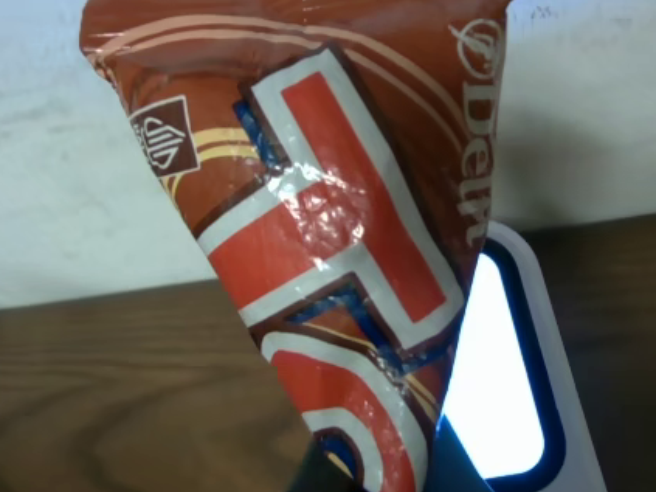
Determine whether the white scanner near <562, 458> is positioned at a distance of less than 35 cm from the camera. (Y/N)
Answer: Y
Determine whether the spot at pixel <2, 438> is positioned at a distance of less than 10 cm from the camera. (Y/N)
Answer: N
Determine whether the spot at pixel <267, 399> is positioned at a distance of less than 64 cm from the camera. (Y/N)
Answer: Y
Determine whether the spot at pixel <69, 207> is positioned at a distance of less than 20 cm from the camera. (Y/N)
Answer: N
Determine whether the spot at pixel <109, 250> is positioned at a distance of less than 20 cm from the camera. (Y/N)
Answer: N
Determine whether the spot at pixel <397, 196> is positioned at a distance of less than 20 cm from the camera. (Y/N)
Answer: Y
